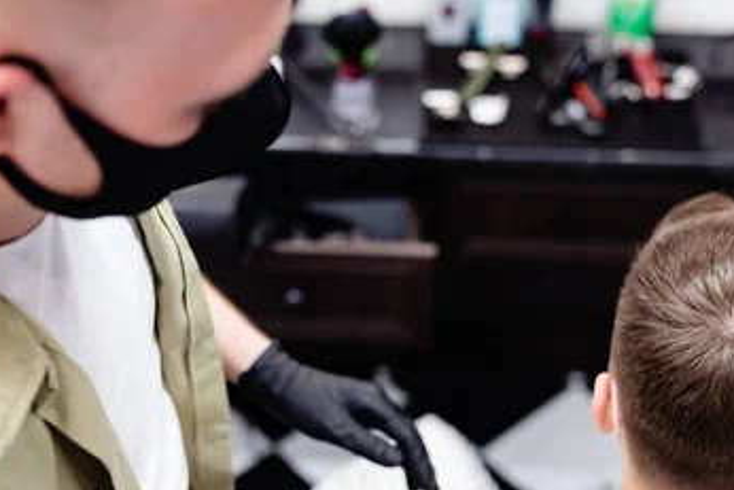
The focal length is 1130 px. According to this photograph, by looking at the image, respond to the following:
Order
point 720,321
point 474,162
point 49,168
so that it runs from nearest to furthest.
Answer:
1. point 49,168
2. point 720,321
3. point 474,162

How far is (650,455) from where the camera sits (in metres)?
1.19

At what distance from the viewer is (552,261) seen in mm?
2383

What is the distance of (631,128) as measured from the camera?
2268 millimetres

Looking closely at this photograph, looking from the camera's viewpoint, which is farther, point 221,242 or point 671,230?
point 221,242

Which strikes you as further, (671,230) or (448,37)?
(448,37)

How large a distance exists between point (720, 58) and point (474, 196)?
0.68 meters

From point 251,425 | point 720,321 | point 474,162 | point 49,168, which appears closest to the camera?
point 49,168

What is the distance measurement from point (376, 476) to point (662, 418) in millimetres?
689

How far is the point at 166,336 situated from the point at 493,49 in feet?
4.46

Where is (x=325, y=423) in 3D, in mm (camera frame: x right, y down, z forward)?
(-59, 254, 1604)

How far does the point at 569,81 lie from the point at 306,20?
641 millimetres

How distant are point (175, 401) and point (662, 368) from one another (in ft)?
1.92

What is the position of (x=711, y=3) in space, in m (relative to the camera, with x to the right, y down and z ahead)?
(0.77, -0.54, 2.53)

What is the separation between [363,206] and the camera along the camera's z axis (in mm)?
2404

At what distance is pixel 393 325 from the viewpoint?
2.37 m

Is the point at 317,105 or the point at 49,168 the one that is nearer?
the point at 49,168

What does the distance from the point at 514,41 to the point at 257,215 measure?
68 cm

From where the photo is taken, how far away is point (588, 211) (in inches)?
89.8

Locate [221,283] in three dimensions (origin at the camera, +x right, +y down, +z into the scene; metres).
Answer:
(-0.30, 0.08, 2.32)

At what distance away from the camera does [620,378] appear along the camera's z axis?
120 cm

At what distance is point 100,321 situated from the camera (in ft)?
3.71

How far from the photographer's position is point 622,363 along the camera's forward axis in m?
1.19
